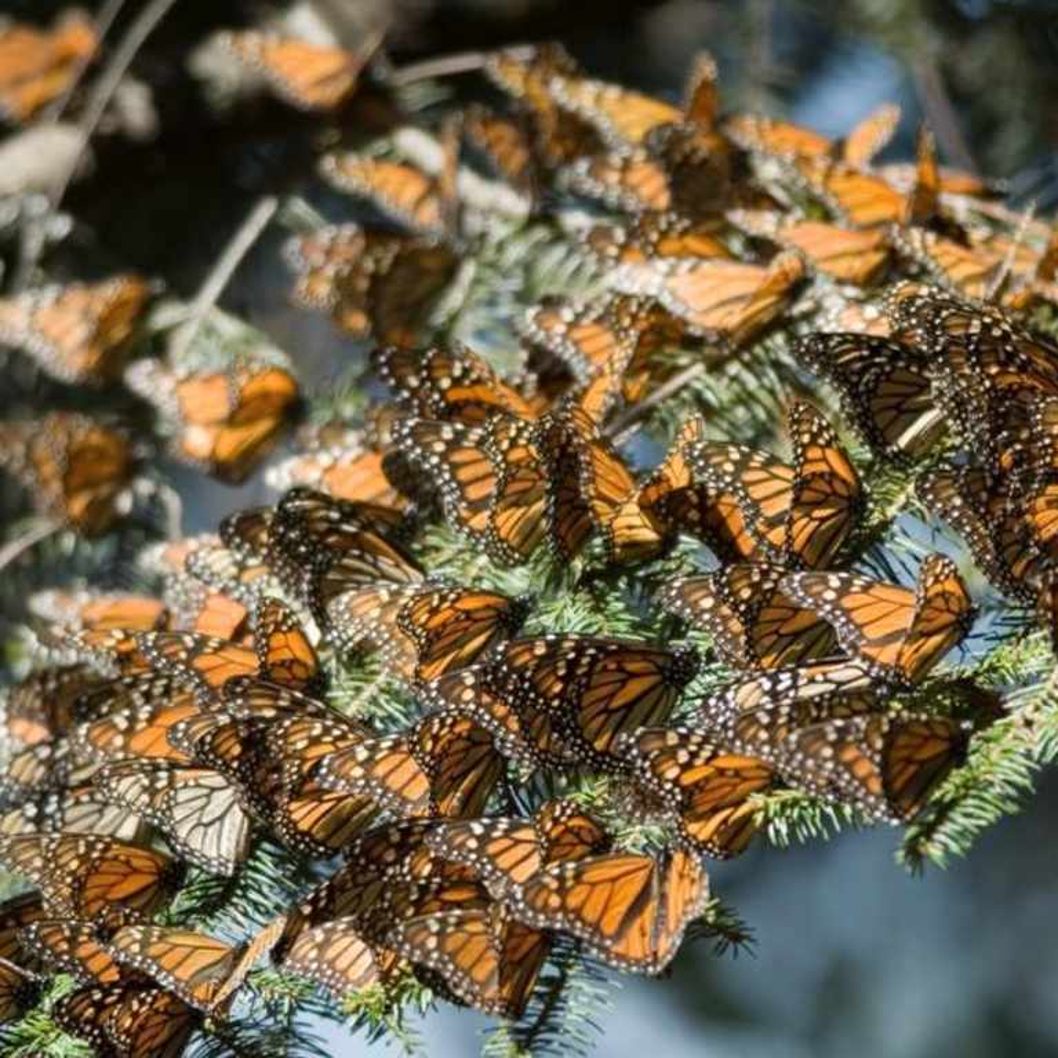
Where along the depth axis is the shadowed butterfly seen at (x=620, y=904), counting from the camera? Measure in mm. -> Around 678 millimeters.
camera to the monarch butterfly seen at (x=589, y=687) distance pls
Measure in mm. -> It's about 693 millimeters away.
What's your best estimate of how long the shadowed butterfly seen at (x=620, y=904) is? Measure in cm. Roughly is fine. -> I'd guess 5 centimeters.
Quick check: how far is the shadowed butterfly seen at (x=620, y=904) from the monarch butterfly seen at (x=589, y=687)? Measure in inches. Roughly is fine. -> Roughly 2 inches in a straight line.
